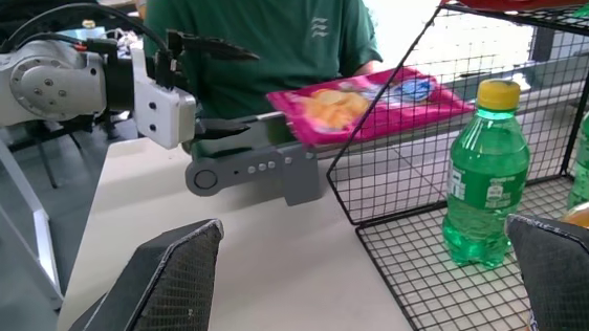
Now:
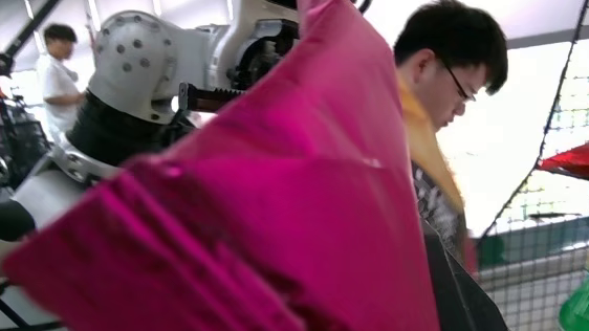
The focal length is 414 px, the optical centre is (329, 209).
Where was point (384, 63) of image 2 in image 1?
moved
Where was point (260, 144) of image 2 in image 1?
moved
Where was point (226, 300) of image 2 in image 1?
moved
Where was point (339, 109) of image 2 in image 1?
moved
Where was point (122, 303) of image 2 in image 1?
on the gripper
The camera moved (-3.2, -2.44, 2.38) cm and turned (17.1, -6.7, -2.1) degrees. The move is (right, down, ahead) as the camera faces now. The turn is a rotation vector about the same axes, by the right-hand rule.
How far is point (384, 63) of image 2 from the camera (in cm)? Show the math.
Match in image 1: it moved, so can't triangulate
Depth by eye ≈ 8.0 cm
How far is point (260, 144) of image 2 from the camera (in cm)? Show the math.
Match in image 1: it moved, so can't triangulate
Depth by eye ≈ 5.1 cm
